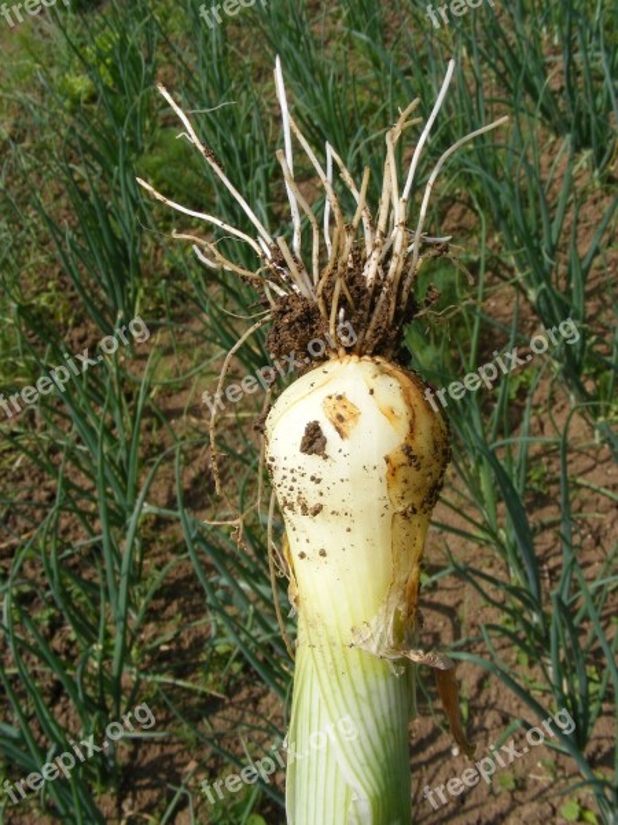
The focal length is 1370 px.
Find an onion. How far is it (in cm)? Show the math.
Pixel: (348, 472)
Opposite edges: (276, 65), (364, 824)
Span in the image = √((364 − 276)² + (824 − 65)²) = 764 px
Physical span ≈ 20.0 cm
Distance from the camera = focal length × physical span / span in the image = 1370 × 20.0 / 764 = 35.9 cm
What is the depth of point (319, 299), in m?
0.379
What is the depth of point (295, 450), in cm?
35.6
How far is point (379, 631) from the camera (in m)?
0.356
